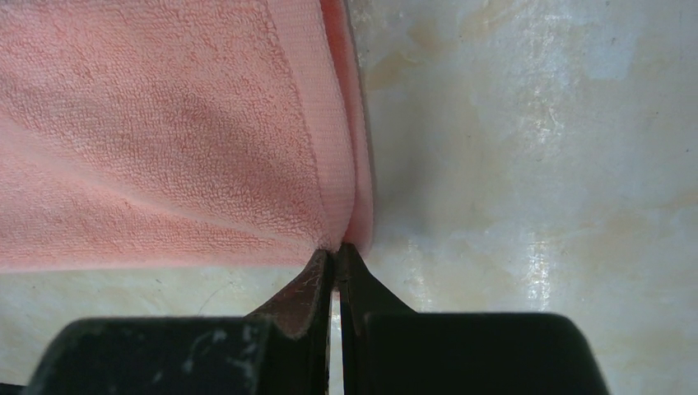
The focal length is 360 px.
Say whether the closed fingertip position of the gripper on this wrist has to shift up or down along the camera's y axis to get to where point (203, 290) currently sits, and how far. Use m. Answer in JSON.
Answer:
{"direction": "down", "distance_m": 0.032}

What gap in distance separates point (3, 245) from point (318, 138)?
194mm

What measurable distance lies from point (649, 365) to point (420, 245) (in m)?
0.122

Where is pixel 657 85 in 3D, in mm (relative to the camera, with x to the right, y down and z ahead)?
(87, -32, 99)

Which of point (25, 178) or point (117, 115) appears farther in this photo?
point (25, 178)

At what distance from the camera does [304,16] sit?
10.7 cm

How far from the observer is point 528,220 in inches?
5.20

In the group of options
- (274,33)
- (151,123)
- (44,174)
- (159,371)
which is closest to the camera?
(159,371)

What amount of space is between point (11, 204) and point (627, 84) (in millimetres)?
265

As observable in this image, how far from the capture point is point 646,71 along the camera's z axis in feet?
0.321

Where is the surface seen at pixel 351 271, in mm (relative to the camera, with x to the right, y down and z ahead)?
(1, 21, 106)

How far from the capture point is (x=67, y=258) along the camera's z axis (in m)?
0.191

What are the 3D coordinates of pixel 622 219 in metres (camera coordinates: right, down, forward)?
(0.096, 0.007, 0.123)

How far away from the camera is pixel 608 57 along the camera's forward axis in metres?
0.098

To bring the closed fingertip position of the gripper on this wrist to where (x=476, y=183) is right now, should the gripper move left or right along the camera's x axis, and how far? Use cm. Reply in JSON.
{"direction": "right", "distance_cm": 5.0}

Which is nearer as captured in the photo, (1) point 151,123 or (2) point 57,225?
(1) point 151,123

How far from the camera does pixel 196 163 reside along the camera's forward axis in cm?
14.0

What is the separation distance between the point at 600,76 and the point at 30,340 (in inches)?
17.04

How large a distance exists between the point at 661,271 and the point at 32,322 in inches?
16.10

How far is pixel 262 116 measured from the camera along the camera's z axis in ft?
0.416

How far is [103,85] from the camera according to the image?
0.130m

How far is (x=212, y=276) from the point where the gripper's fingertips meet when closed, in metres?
0.087

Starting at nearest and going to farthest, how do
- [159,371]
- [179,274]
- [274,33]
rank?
[159,371], [274,33], [179,274]

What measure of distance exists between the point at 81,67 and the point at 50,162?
0.053 metres

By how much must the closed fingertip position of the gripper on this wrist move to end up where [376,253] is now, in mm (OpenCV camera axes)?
(16, 3, 9)

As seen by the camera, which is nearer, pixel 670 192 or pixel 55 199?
pixel 670 192

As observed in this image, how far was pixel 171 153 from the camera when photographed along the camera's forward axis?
0.139 m
